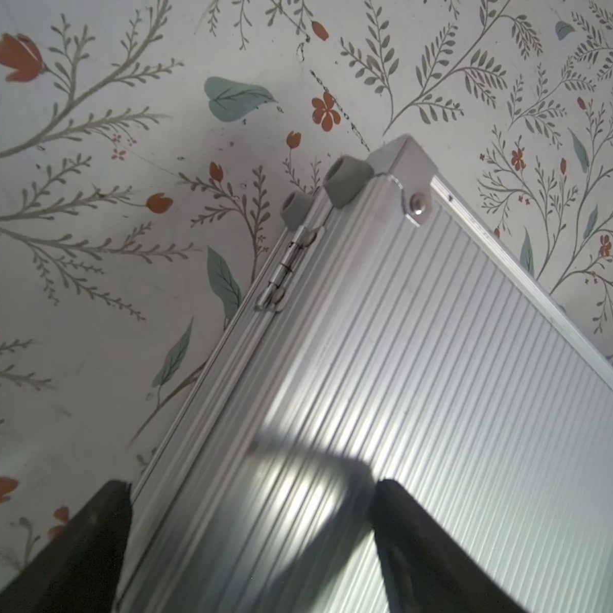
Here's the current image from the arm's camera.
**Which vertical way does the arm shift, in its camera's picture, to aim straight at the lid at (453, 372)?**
up

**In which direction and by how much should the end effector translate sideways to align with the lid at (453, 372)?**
6.0 centimetres right

